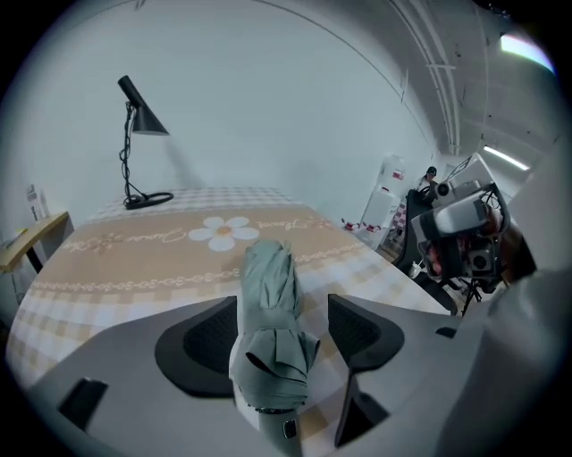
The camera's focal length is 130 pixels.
- I'd like the distance from the camera to the point located at [269, 295]. Use metres. Just the number.
= 0.120
- Which is nearer to us in this shot, point [364, 295] or point [399, 268]?
= point [364, 295]
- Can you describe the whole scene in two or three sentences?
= A wide-angle camera looks past a gripper with dark fingers toward a table covered in a checked cloth with a tan band and a white flower. A grey-green piece of fabric lies between the fingers, and a black lamp stands at the back of the table. Behind it is a plain white wall, with some machinery on the right and bright strip lights overhead.
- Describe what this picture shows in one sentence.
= A gripper is over a table with a checked, flower-patterned cloth, with a bunched grey-green cloth between its dark fingers and a black lamp standing near a white wall.
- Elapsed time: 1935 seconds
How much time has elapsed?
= 1935 seconds
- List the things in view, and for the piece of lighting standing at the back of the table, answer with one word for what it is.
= Lamp
- Estimate how far the point located at [269, 295] lies from point [333, 238] in the physical scene. Use metres. Just the number.
= 0.321
- For this image, determine the depth of point [207, 173]. Use metres. Just the number.
= 0.678
